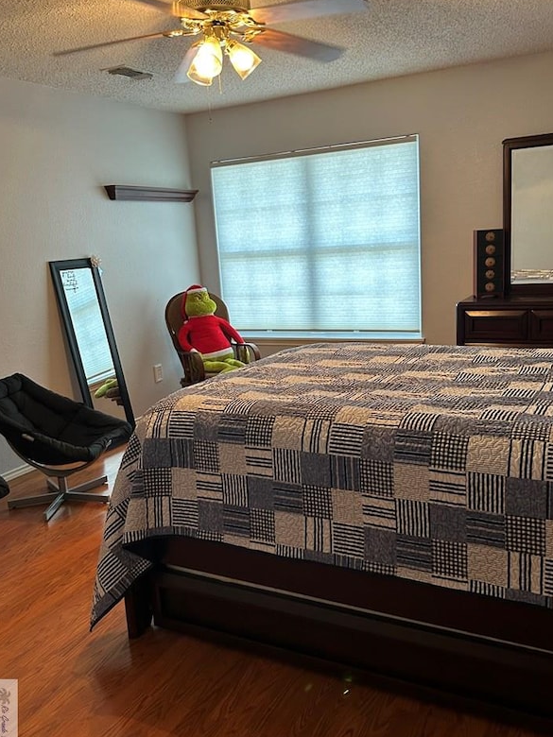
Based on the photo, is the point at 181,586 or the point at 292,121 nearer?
the point at 181,586

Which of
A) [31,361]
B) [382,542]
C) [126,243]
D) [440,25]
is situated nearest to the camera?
[382,542]

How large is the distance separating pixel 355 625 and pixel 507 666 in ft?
1.37

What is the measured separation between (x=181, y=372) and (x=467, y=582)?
4034 mm

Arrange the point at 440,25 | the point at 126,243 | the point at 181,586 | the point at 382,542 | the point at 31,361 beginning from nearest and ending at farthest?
1. the point at 382,542
2. the point at 181,586
3. the point at 440,25
4. the point at 31,361
5. the point at 126,243

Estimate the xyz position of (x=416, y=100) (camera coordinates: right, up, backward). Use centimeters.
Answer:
(96, 184, -451)

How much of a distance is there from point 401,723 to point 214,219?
4388 mm

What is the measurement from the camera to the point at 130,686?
2.04 m

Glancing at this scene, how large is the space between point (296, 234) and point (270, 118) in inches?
35.2

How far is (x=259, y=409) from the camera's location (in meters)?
2.02

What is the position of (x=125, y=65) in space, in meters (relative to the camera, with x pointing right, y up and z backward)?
(-0.85, 1.71, -3.69)

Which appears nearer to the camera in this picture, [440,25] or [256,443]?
[256,443]

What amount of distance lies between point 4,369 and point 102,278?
103 cm

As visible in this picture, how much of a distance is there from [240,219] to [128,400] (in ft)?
5.80

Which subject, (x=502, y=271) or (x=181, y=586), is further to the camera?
(x=502, y=271)

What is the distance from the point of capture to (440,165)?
456 centimetres

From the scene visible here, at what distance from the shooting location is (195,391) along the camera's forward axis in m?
2.29

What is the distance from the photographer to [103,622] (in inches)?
94.3

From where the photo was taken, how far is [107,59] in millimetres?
3540

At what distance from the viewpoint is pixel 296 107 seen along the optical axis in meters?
4.91

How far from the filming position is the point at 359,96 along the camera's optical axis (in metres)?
4.68

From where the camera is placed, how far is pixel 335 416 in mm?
1903

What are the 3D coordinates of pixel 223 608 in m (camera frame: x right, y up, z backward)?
(-0.18, -0.80, -2.18)
